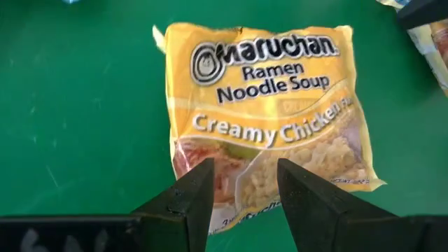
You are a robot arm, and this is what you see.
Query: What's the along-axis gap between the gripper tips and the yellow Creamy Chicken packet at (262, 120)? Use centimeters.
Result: 1.7 cm.
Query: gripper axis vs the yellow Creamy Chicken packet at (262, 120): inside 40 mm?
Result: Yes.
